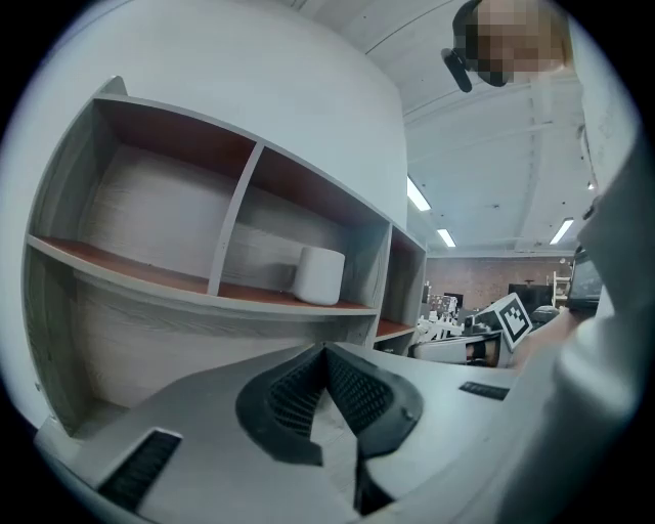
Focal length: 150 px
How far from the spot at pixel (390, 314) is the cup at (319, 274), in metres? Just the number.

0.437

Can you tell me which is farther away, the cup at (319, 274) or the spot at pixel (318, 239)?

spot at pixel (318, 239)

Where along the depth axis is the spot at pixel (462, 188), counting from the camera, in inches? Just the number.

76.5

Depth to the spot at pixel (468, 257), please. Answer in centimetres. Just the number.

352.9

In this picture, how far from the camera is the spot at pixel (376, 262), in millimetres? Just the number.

358

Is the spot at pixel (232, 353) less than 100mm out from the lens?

No.

